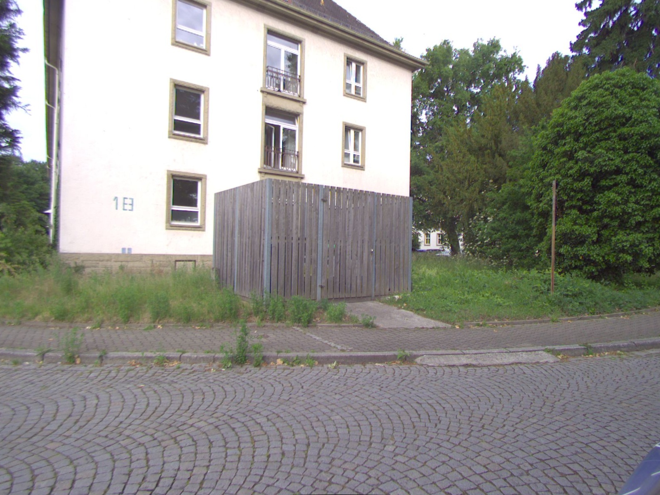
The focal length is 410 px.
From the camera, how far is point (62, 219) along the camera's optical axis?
14278 mm

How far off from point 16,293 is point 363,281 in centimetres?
799

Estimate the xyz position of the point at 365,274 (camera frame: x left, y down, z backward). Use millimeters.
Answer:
(-843, 610, -9624)

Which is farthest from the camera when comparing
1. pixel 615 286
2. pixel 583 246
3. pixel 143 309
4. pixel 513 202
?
pixel 513 202

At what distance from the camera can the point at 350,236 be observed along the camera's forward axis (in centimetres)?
936

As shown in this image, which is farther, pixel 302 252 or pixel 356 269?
pixel 356 269

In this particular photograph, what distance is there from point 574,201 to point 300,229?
29.9 ft

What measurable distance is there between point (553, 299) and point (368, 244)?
4296mm

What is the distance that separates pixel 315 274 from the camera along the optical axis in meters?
8.85

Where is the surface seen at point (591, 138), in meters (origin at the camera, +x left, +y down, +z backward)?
(-7.93, -3.16, -12.18)

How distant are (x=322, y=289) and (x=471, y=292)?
349 cm

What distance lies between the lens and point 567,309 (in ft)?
29.0

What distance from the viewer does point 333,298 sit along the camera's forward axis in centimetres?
914

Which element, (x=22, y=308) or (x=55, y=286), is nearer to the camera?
(x=22, y=308)

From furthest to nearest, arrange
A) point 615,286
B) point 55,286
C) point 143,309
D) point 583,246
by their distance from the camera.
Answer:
point 583,246, point 615,286, point 55,286, point 143,309

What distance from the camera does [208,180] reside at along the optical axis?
17.1 meters

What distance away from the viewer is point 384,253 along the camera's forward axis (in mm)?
9986

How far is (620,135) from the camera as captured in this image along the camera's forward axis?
11.7 meters

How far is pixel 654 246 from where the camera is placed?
1136cm

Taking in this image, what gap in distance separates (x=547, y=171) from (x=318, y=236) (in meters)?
9.11

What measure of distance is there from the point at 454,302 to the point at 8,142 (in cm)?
1842

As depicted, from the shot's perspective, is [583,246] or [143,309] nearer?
[143,309]

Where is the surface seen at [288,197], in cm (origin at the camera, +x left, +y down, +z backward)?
(85, -98, -845)
